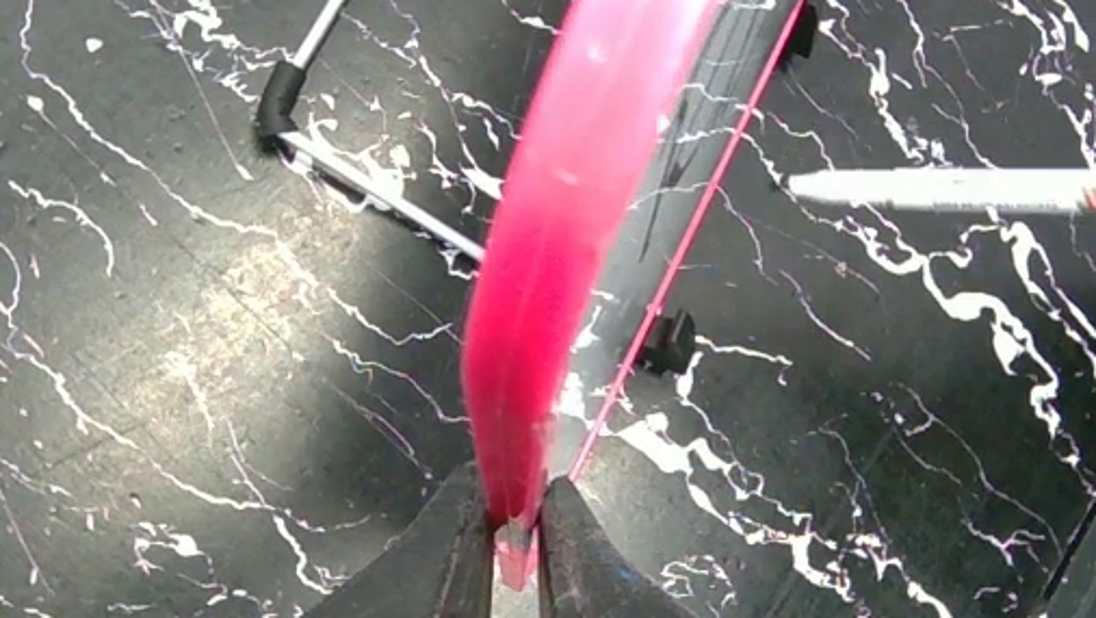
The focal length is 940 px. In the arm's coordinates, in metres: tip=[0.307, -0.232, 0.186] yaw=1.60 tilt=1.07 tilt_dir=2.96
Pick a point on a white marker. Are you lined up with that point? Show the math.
White marker: pixel (1038, 191)
Where the gripper would land if lowered vertically: (339, 503)
Offset right in the image ≈ 0.158 m
Offset up in the image ≈ 0.079 m
Image right, in the arm's axes = (cos(yaw), sin(yaw)) = (cos(1.60), sin(1.60)) = (-0.029, 1.000)
Image up, in the arm's axes = (-sin(yaw), cos(yaw)) = (-1.000, -0.029)
Move = offset right × image right + offset up × image up = 0.158 × (-0.029, 1.000) + 0.079 × (-1.000, -0.029) = (-0.084, 0.156) m
New position = tip + move = (0.307, -0.232) + (-0.084, 0.156) = (0.223, -0.076) m
Distance to move = √((-0.084)² + 0.156²) = 0.177 m
Lined up (within 0.02 m)? 0.177 ≥ 0.02, so no
